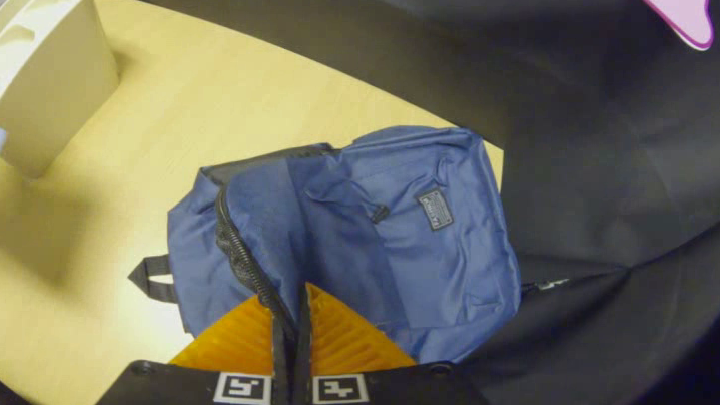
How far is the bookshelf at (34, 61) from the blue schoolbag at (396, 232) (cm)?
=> approximately 42.8 cm
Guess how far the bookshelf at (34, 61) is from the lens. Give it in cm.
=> approximately 16.0 cm
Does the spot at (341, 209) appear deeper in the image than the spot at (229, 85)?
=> no
